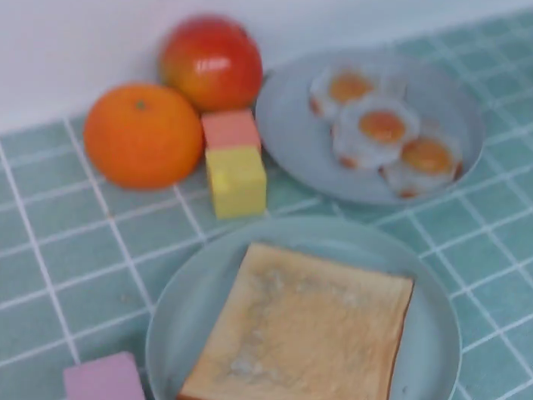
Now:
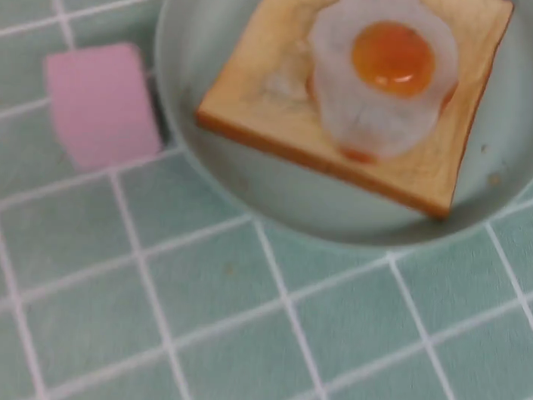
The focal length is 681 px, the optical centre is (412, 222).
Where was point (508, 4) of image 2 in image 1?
[409, 280]
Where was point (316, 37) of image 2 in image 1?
[267, 325]
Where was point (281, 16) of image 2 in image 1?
[240, 313]
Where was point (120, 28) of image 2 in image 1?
[113, 341]
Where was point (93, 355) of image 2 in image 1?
out of view
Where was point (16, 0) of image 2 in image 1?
[33, 329]
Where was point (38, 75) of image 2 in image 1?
[51, 385]
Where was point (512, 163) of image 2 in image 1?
[428, 399]
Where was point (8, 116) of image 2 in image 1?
out of view
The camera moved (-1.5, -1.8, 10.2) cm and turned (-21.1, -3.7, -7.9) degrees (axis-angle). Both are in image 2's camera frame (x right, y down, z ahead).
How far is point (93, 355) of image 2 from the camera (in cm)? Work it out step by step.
Same point in image 1: out of view, so can't triangulate
Estimated depth ≈ 27.0 cm
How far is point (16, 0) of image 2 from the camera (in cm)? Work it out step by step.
Same point in image 1: (33, 329)
Lens distortion: small
With the camera's turn undone = (33, 329) rotated by (21.1, 3.7, 7.9) degrees = (87, 26)
Disparity in x = 87 - 16 = 71 px
Pixels from centre = 87 - 412 = -325 px
Depth = (focal length · move right - pixels from centre · move ahead) / disparity = (681 · (-1.5) - (-325) · 10.2) / 71 = (-1021.5 - (-3315)) / 71 = 2293.5 / 71 = 32.3 cm
